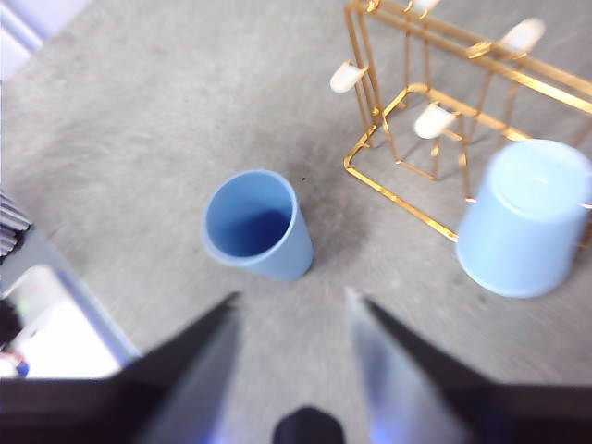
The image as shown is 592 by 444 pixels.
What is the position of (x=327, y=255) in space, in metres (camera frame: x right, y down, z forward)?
(0.025, 0.035, 0.419)

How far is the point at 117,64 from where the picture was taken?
619 mm

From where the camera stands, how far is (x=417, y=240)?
40.1 cm

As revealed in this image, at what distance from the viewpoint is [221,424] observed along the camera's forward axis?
15.09 inches

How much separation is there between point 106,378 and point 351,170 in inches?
15.76

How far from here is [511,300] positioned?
36.0 cm

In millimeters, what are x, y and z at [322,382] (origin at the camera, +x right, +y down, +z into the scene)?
(17, 145, 374)

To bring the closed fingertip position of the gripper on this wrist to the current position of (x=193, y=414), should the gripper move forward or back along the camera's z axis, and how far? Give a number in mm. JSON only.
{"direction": "back", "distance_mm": 38}

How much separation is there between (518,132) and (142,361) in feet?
1.395

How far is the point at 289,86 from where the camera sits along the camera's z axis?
1.699ft

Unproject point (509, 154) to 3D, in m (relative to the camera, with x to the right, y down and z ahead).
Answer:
(0.128, -0.041, 0.260)

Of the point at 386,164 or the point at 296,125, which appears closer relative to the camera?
the point at 386,164

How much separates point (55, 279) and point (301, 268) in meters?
0.307

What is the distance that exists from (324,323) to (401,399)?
0.309m

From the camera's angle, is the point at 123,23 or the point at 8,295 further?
the point at 123,23

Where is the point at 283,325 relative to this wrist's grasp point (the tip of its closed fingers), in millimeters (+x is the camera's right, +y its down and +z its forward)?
(-20, 72, 281)

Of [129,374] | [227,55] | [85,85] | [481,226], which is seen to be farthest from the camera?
[85,85]

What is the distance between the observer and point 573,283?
0.352 m

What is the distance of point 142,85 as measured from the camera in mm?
587

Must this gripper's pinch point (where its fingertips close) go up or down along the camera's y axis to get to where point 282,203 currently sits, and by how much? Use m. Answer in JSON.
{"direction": "up", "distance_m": 0.045}

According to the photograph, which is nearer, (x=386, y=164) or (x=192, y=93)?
(x=386, y=164)

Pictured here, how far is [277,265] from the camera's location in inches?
13.99

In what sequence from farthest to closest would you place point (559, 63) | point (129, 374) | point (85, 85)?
point (85, 85) → point (559, 63) → point (129, 374)

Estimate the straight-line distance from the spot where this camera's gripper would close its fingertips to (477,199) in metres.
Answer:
0.200

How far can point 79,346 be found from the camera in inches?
17.75

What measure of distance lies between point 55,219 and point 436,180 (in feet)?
1.522

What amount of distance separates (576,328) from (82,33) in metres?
0.771
